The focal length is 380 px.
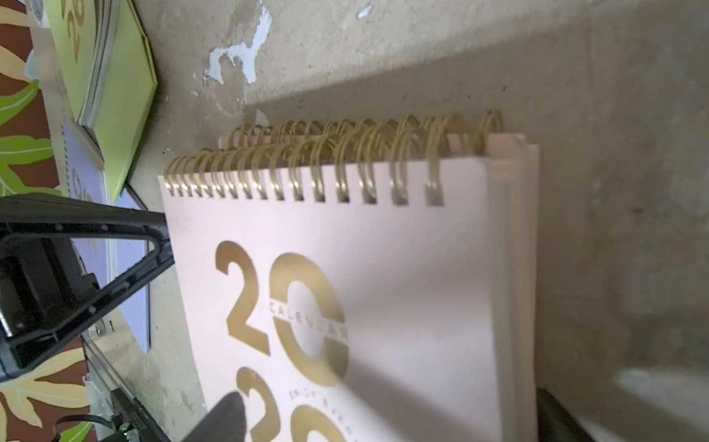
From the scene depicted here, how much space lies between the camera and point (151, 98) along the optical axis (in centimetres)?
25.7

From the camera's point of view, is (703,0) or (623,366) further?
(623,366)

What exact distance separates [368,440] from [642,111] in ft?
0.319

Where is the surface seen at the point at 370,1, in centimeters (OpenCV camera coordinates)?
(0.6, -6.8, 12.1)

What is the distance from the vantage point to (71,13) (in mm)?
329

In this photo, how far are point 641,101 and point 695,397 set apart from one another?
2.45 inches

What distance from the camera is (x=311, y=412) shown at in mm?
114

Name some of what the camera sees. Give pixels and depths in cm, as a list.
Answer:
- pale pink calendar [371, 306]: 8.8 cm

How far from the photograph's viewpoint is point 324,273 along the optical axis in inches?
3.81

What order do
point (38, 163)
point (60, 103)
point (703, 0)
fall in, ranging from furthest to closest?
point (38, 163), point (60, 103), point (703, 0)

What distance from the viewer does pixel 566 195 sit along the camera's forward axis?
0.295 feet

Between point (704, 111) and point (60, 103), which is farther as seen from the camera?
point (60, 103)

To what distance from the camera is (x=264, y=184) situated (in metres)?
0.105

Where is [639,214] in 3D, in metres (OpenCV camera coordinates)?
(0.064, -0.001, 0.080)

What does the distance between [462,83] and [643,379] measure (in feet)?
0.273

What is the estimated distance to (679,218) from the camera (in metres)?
0.075

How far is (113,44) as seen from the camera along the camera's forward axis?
0.286 meters
